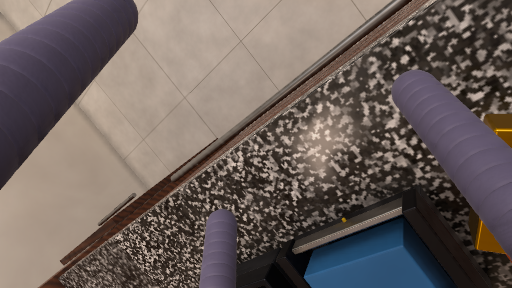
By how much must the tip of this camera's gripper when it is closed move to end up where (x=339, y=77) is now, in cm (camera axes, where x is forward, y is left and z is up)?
(14.6, -7.8, 4.9)

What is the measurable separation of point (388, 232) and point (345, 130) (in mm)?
103

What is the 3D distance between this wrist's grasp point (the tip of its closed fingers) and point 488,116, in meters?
0.151

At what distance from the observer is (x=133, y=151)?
183.6 centimetres

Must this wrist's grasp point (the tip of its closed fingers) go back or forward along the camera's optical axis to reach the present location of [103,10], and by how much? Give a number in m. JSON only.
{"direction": "back", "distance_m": 0.056}

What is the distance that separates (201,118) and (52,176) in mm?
809

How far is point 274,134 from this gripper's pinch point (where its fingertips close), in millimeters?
198

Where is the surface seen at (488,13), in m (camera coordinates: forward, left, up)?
(0.226, -0.168, 0.094)

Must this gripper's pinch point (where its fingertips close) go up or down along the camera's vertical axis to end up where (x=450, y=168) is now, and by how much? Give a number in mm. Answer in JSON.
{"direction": "down", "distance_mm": 19}

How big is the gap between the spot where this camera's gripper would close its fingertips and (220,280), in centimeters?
7.4

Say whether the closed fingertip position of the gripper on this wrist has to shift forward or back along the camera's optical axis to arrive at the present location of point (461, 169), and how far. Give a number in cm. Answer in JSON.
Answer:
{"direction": "back", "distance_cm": 5.5}

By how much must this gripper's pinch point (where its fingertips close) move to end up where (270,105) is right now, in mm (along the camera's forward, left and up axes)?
(379, -25, 52)

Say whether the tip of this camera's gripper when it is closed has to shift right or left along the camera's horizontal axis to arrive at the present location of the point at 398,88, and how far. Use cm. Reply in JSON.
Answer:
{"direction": "right", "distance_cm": 5.7}

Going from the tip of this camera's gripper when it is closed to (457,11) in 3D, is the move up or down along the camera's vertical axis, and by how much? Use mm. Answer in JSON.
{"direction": "up", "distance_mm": 87}

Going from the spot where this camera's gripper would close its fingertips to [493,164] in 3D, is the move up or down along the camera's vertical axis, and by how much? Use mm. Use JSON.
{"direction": "down", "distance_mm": 17}

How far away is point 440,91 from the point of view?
108 millimetres

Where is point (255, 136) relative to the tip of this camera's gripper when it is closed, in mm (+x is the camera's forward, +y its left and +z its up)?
(208, -1, -4)

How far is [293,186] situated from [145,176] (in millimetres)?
1690

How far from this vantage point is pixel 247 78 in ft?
4.436

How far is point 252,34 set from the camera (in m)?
1.265
